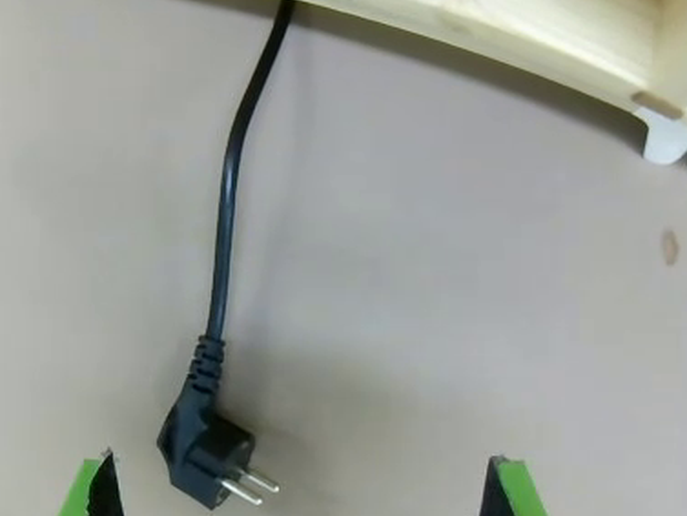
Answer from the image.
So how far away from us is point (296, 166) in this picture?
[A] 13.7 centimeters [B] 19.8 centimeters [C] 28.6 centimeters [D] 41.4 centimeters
C
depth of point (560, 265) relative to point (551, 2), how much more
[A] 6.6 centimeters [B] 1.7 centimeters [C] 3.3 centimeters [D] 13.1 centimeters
A
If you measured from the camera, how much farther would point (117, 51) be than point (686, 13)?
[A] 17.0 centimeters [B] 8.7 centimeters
B
